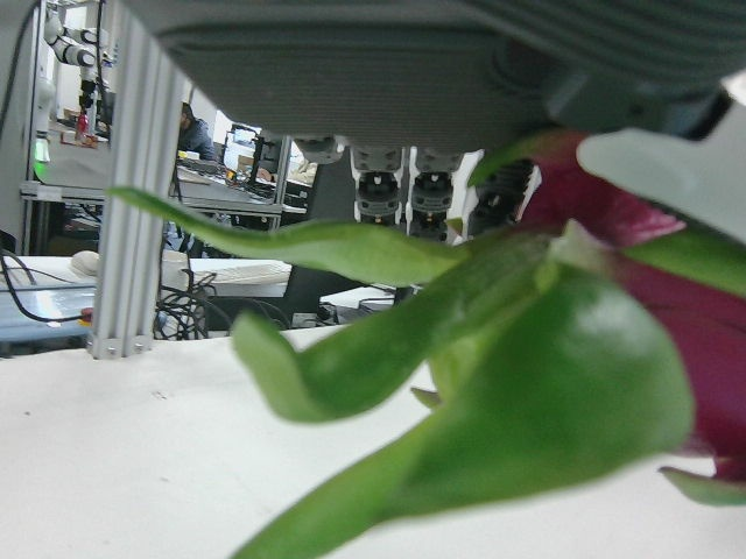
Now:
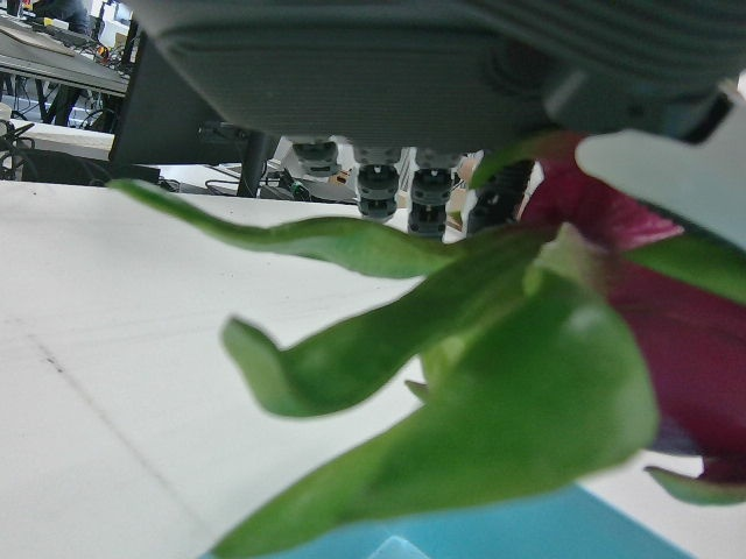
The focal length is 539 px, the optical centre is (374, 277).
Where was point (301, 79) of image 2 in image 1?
on the gripper
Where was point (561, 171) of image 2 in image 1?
on the gripper
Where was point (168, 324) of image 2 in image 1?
hidden
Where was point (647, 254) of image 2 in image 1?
moved
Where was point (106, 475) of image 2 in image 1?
out of view
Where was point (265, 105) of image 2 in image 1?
on the gripper
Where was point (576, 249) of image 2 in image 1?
moved
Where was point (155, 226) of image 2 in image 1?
hidden
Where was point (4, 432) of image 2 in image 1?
out of view
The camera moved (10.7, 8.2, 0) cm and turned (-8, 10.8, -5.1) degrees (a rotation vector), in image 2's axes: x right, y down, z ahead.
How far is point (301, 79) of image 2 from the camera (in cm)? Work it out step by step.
Match in image 1: it moves with the camera, so can't triangulate
Estimated depth ≈ 8.1 cm
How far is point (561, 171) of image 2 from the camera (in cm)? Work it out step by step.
Match in image 1: it moves with the camera, so can't triangulate
Estimated depth ≈ 11.0 cm
